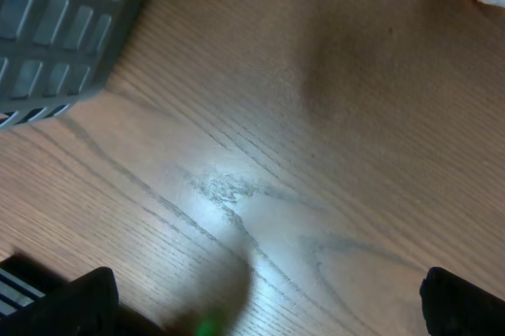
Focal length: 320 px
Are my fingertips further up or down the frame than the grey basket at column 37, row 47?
down
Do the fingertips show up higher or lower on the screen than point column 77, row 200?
lower
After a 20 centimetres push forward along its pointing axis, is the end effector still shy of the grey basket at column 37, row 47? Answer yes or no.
no
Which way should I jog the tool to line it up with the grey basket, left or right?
left
